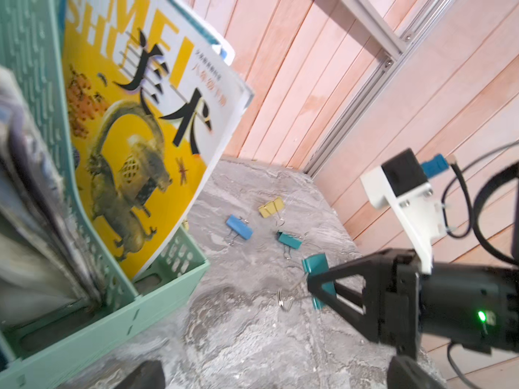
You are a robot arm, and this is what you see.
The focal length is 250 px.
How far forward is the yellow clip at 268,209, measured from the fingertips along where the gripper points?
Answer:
About 42 cm.
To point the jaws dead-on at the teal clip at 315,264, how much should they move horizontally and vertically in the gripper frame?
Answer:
4 cm right and 6 cm down.
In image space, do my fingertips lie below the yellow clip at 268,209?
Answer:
Yes.
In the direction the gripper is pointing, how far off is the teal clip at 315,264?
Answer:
About 15 cm.
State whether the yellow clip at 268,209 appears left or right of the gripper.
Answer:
Left.
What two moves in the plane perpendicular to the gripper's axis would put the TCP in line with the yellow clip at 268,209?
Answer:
2 cm left and 12 cm down.
